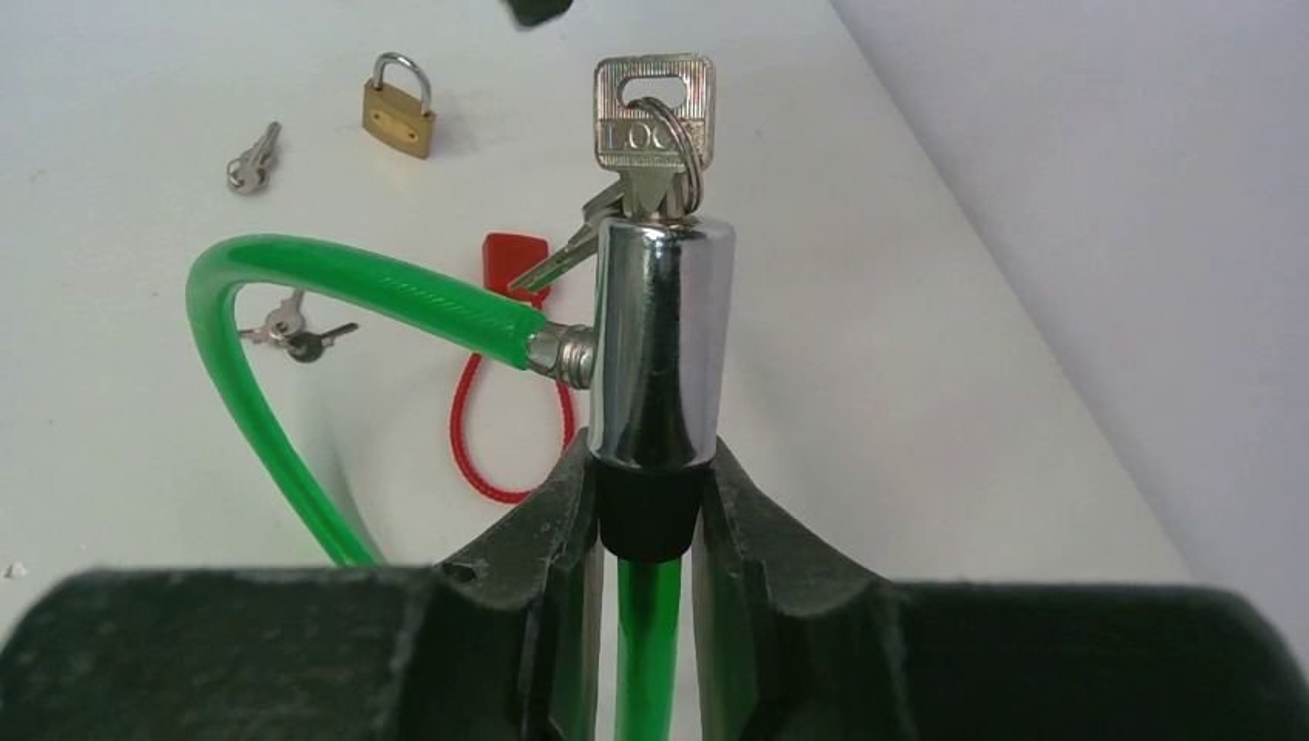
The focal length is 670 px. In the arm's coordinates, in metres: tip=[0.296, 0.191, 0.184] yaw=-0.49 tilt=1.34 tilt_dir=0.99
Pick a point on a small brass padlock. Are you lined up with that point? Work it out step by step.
Small brass padlock: pixel (397, 115)
Where the gripper would land, going straight down: (505, 563)
Offset right in the picture ≈ -0.082 m
Offset up in the picture ≈ 0.222 m
Picture right, in the arm's axes = (cos(yaw), sin(yaw)) = (cos(-0.49), sin(-0.49)) = (0.882, -0.471)
Picture up, in the arm's axes = (-sin(yaw), cos(yaw)) = (0.471, 0.882)
Move = offset right × picture right + offset up × picture up = -0.082 × (0.882, -0.471) + 0.222 × (0.471, 0.882) = (0.032, 0.234) m
Goal = tip + move = (0.296, 0.191) + (0.032, 0.234) = (0.328, 0.425) m
Distance to move = √(0.032² + 0.234²) = 0.236 m
Lined up (within 0.02 m)? 0.236 ≥ 0.02, so no
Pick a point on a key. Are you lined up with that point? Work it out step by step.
Key: pixel (247, 169)
Where the gripper would land, going straight down: (505, 563)
Offset right in the picture ≈ -0.144 m
Offset up in the picture ≈ 0.178 m
Picture right, in the arm's axes = (cos(yaw), sin(yaw)) = (cos(-0.49), sin(-0.49)) = (0.882, -0.471)
Picture up, in the arm's axes = (-sin(yaw), cos(yaw)) = (0.471, 0.882)
Move = offset right × picture right + offset up × picture up = -0.144 × (0.882, -0.471) + 0.178 × (0.471, 0.882) = (-0.043, 0.225) m
Goal = tip + move = (0.296, 0.191) + (-0.043, 0.225) = (0.253, 0.416) m
Distance to move = √((-0.043)² + 0.225²) = 0.229 m
Lined up (within 0.02 m)? 0.229 ≥ 0.02, so no
